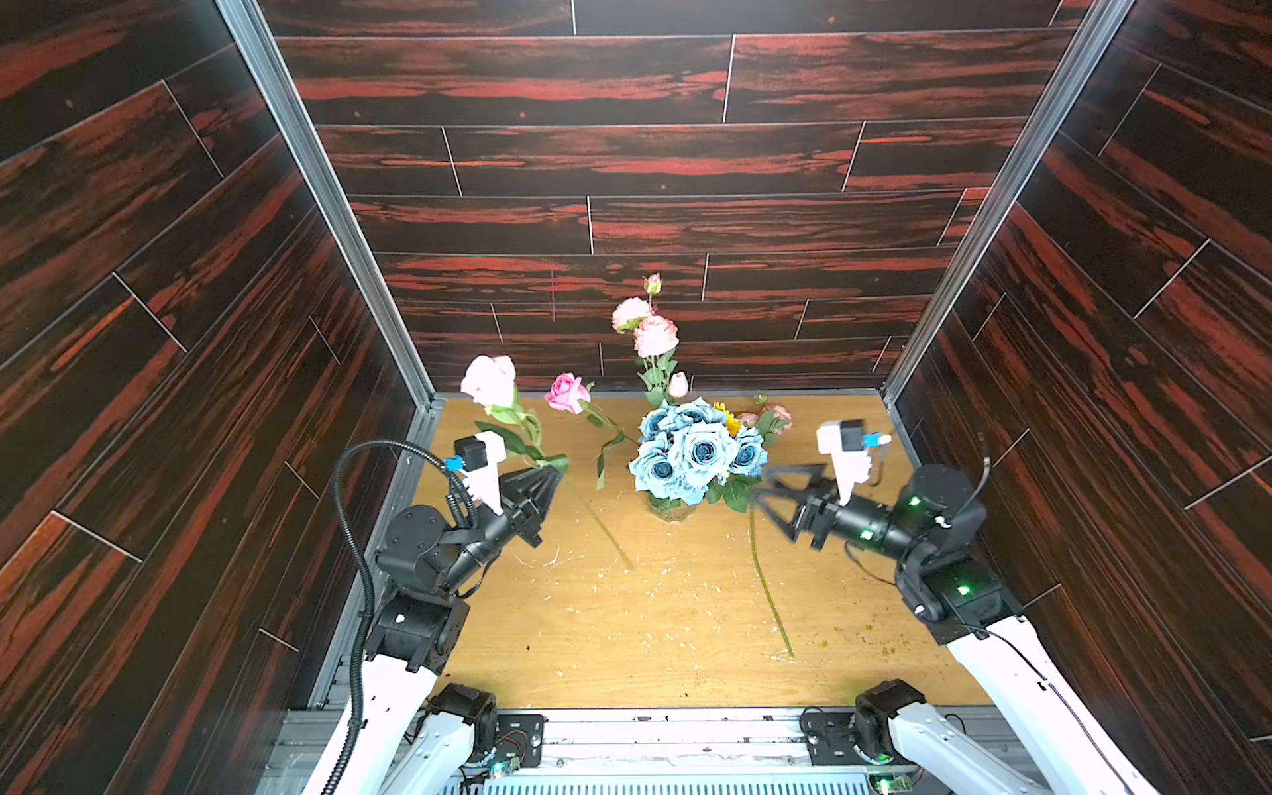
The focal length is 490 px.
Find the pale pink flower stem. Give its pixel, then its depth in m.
(771, 421), 1.086 m
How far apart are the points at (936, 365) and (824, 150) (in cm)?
54.8
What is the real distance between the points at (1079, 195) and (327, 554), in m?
1.36
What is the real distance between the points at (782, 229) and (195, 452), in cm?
97.2
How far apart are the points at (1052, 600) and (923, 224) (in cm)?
68.8
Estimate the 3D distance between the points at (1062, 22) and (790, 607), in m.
0.98
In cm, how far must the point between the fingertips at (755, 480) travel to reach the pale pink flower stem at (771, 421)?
49.8
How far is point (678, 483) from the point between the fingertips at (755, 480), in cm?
10.4
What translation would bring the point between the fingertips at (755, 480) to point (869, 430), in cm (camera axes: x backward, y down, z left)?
7.7, -6.2, -10.9
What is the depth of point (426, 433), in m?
1.18
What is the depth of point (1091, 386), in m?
0.70
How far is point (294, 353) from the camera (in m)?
0.79
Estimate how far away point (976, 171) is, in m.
0.85
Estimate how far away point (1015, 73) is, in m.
0.73
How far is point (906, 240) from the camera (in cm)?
94.3
